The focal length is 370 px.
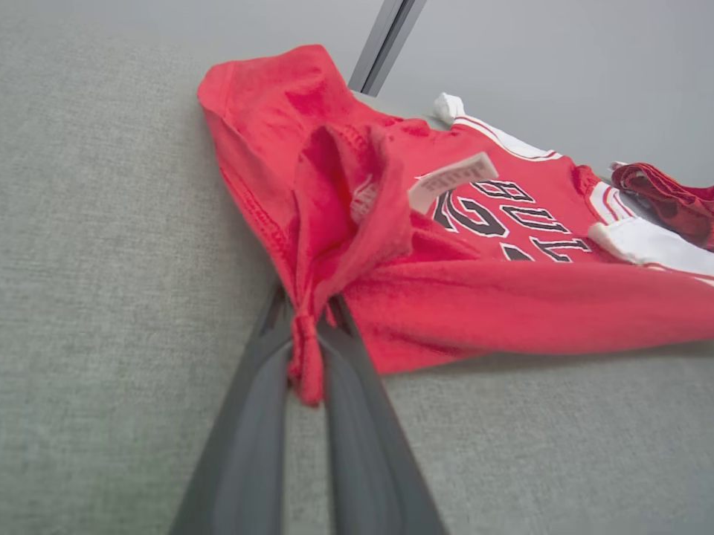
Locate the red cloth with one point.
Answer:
(304, 357)

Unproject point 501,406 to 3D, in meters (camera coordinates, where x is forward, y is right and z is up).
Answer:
(0.171, 0.063, -0.062)

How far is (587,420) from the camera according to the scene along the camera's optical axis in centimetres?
18.9

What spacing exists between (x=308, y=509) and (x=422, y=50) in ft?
2.303

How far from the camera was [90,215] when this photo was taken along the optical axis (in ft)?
0.446

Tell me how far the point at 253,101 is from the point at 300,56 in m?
0.050

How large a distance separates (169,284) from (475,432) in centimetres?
13.7

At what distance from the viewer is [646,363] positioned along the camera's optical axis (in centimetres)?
23.8

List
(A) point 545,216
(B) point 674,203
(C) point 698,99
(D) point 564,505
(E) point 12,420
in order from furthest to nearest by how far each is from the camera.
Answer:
(C) point 698,99, (B) point 674,203, (A) point 545,216, (D) point 564,505, (E) point 12,420

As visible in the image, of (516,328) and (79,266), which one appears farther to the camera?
(516,328)

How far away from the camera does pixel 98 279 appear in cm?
12.2

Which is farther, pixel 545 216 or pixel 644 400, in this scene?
pixel 545 216

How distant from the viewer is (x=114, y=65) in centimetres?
21.5

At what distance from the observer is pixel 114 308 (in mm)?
118

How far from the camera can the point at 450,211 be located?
241mm

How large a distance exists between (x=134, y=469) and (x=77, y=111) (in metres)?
0.180

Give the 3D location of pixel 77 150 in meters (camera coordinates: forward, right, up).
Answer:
(0.154, -0.132, 0.055)

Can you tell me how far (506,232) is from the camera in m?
0.257
